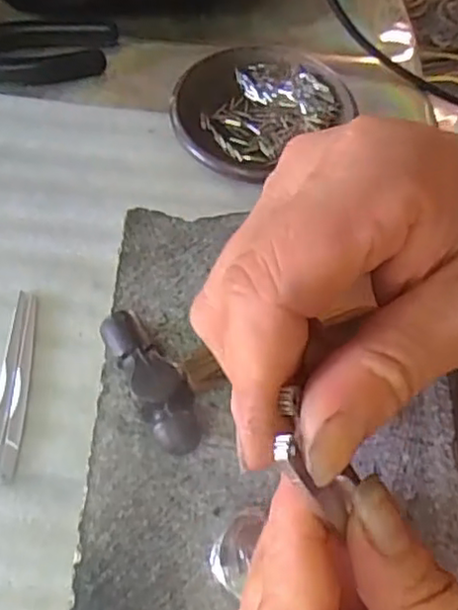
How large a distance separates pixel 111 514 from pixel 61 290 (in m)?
0.15

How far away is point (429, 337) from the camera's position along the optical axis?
0.502 feet

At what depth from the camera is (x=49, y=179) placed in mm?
402

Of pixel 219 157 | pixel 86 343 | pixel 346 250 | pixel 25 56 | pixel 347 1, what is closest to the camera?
pixel 346 250

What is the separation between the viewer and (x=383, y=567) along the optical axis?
0.16 metres

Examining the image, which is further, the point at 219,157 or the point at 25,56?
the point at 25,56

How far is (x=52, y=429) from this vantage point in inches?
12.66

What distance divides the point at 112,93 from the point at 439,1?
1.04m

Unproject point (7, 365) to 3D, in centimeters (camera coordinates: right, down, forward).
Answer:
(-11.5, 3.1, 33.5)

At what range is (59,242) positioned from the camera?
379 millimetres

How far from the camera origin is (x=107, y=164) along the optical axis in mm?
409

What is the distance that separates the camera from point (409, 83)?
1.515ft

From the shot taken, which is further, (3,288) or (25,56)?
(25,56)

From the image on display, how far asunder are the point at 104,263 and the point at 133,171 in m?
0.07

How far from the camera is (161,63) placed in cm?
46.2

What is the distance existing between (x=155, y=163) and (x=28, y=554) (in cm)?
23.7

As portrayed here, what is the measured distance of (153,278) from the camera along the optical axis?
306 millimetres

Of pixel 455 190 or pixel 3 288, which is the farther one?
pixel 3 288

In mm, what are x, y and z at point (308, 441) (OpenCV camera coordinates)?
(17, 29, 142)

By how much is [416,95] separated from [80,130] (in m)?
0.23

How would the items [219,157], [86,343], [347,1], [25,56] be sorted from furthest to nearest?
[347,1] > [25,56] > [219,157] > [86,343]

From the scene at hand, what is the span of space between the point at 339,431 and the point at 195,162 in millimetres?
288

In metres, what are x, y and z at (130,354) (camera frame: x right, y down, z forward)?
(-0.040, 0.020, 0.266)
